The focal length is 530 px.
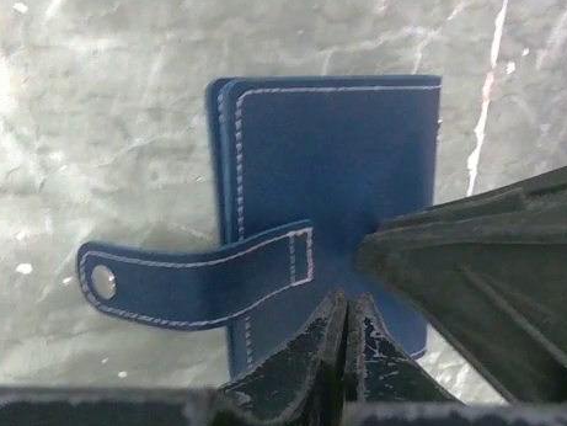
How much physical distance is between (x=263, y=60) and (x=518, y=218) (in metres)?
0.09

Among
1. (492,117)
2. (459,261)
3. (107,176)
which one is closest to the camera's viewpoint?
(459,261)

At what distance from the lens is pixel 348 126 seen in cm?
15.9

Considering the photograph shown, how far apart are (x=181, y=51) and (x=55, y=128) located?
0.04 metres

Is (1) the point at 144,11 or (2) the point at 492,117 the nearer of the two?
(1) the point at 144,11

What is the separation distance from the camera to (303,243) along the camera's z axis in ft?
0.52

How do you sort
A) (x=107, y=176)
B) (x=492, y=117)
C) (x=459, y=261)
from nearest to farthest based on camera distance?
(x=459, y=261) → (x=107, y=176) → (x=492, y=117)

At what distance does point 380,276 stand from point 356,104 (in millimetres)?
53

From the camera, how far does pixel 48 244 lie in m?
0.16

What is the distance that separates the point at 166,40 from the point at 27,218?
0.06 metres

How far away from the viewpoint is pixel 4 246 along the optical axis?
0.16 metres

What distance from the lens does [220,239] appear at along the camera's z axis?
0.17 m

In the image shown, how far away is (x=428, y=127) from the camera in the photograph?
177 millimetres

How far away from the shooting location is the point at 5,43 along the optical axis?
0.15 m

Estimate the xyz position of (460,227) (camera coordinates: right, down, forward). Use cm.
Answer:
(4.8, 0.4, 13.8)

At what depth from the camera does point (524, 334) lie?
0.14 meters

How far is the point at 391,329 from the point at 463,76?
9.7 cm

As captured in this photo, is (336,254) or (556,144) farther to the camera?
(556,144)

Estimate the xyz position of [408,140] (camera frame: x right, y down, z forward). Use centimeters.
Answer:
(4.1, -2.4, 17.1)

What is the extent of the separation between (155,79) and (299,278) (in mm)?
70

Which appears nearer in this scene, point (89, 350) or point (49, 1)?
point (49, 1)

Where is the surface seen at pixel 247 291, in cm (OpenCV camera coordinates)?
(-0.9, 2.2, 15.1)

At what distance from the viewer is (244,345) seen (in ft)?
0.54
